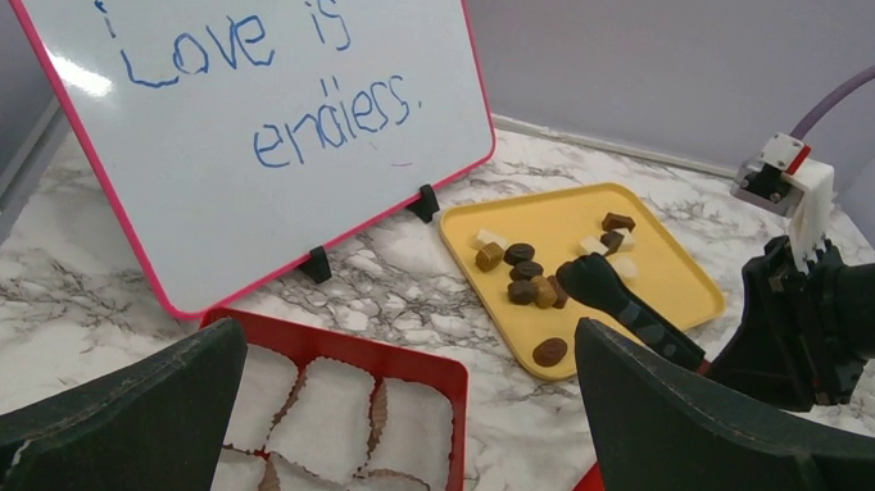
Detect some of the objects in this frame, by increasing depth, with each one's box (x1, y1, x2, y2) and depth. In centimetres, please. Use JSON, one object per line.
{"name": "white candy", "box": [267, 358, 375, 483], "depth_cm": 40.1}
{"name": "white candy", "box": [225, 345, 298, 451], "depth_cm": 42.5}
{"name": "brown chocolate candy", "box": [532, 337, 568, 368], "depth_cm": 51.9}
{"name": "brown chocolate candy", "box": [507, 279, 536, 305], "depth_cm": 55.1}
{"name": "brown chocolate candy", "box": [475, 242, 504, 272], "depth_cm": 57.1}
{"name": "brown chocolate candy", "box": [509, 260, 544, 281], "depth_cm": 57.8}
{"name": "brown chocolate candy", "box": [504, 244, 535, 265], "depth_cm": 59.0}
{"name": "white candy", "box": [611, 256, 639, 281], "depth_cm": 62.3}
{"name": "yellow tray", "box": [440, 183, 725, 381], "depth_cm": 65.9}

